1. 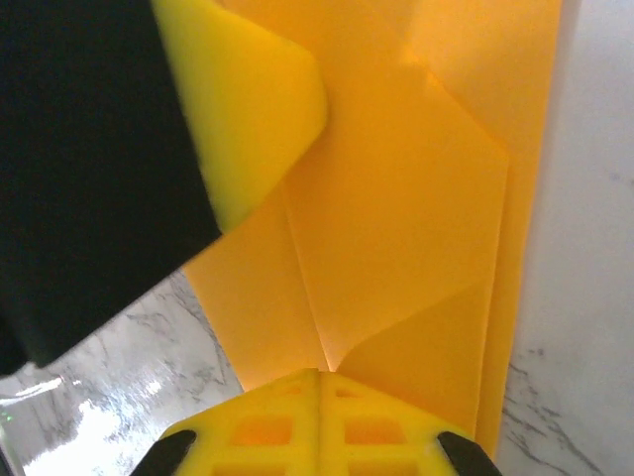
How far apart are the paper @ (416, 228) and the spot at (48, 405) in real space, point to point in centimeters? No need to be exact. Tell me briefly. Just about 25 cm.
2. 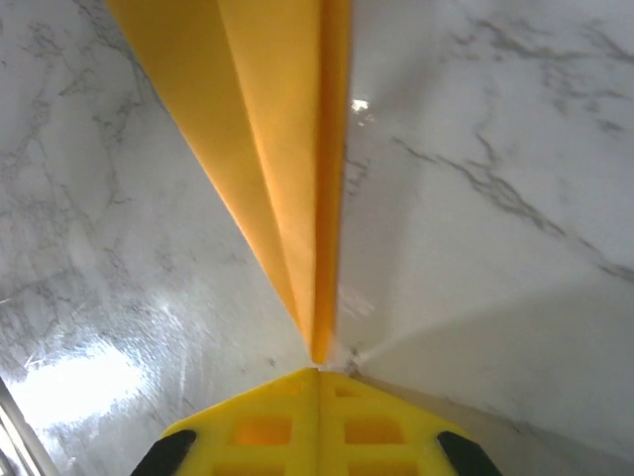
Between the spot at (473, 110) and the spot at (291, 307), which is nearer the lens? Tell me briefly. The spot at (473, 110), I think.
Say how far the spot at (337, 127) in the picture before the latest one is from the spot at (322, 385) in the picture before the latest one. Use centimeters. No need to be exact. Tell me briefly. It comes to 5 cm.
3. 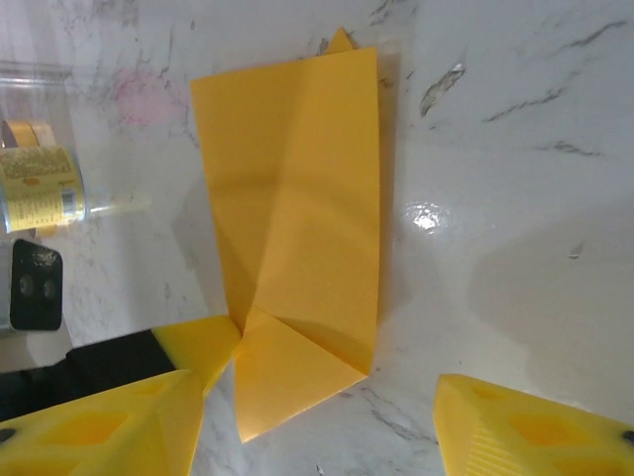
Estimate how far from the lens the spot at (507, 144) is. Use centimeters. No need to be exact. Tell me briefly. 9 cm, roughly.
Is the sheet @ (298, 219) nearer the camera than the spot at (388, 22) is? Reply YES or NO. NO.
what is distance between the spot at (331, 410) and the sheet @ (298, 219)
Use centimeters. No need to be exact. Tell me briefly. Looks like 8 cm.
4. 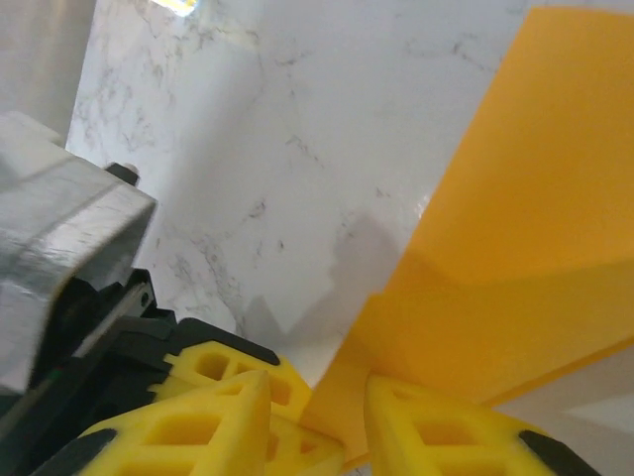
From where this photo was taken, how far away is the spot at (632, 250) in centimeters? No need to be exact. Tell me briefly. The camera is 8 cm from the spot at (632, 250).
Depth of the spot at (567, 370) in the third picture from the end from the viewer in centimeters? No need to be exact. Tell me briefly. 6 cm.
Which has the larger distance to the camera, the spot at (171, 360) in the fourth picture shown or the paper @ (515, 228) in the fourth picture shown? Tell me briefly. the spot at (171, 360) in the fourth picture shown
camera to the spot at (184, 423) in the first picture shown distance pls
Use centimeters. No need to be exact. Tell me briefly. It's 7 cm away.
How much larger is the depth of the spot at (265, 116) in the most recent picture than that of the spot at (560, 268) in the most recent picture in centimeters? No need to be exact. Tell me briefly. Approximately 10 cm.
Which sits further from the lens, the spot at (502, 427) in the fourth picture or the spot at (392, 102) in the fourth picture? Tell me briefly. The spot at (392, 102) in the fourth picture, by depth.
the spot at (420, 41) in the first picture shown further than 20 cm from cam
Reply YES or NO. NO.
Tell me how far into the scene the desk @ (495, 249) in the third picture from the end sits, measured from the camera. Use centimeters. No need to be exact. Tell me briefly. Looks like 7 cm.
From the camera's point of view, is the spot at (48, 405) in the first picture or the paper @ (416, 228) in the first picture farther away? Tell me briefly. Probably the spot at (48, 405) in the first picture.
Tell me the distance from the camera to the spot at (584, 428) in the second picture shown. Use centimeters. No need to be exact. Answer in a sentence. The camera is 6 cm from the spot at (584, 428) in the second picture shown.
